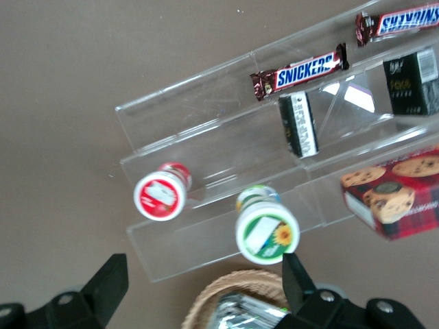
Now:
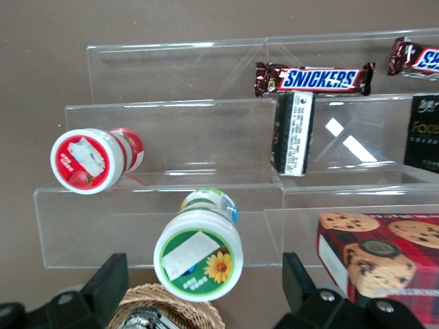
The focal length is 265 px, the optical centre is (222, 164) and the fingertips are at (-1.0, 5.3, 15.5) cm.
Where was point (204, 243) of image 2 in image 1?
[268, 223]
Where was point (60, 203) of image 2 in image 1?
[148, 232]
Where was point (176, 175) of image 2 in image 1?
[219, 185]
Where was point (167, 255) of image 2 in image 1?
[247, 239]
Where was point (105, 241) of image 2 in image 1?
[190, 249]
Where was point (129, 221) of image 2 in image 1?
[201, 229]
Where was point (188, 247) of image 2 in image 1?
[259, 229]
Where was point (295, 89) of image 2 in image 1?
[288, 85]
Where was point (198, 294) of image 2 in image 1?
[275, 257]
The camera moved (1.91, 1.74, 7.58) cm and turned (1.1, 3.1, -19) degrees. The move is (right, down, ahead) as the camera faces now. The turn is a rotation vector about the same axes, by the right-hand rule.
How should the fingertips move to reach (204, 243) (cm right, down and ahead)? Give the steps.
In image 1: (268, 223)
Lens distortion: small
Without the rotation = (268, 223) rotated by (-1.1, -3.1, 19) degrees = (231, 237)
Parallax in x = 231 - 204 = 27 px
Pixels from centre = 231 - 222 = 9 px
Depth = (focal length * move right - pixels from centre * move ahead) / parallax = (265 * 1.91 - 9 * 7.58) / 27 = (506.15 - 68.22) / 27 = 437.93 / 27 = 16.2 cm
Right of the camera = (x - centre x) * depth / focal length = (204 - 222) * 16.2 / 265 = -1.1 cm
Down from the camera = (y - centre y) * depth / focal length = (243 - 164) * 16.2 / 265 = 4.8 cm
Offset = (right, down, depth) - fingertips = (-1.1, 4.8, 16.2) - (-1.0, 5.3, 15.5) = (-0.1, -0.5, 0.7) cm
Would the fingertips close on that exact spot? maybe
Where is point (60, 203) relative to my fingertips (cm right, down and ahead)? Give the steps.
In image 1: (148, 232)
Lens distortion: small
Without the rotation = (148, 232) rotated by (-1.1, -3.1, 19) degrees = (113, 208)
Parallax in x = 113 - 60 = 53 px
Pixels from centre = 113 - 222 = -109 px
Depth = (focal length * move right - pixels from centre * move ahead) / parallax = (265 * 1.91 - (-109) * 7.58) / 53 = (506.15 - (-826.22)) / 53 = 1332.37 / 53 = 25.1 cm
Right of the camera ≈ -15.5 cm
Down from the camera ≈ 3.7 cm
Offset = (right, down, depth) - fingertips = (-15.5, 3.7, 25.1) - (-1.0, 5.3, 15.5) = (-14.5, -1.6, 9.6) cm
Would the fingertips close on that exact spot? no
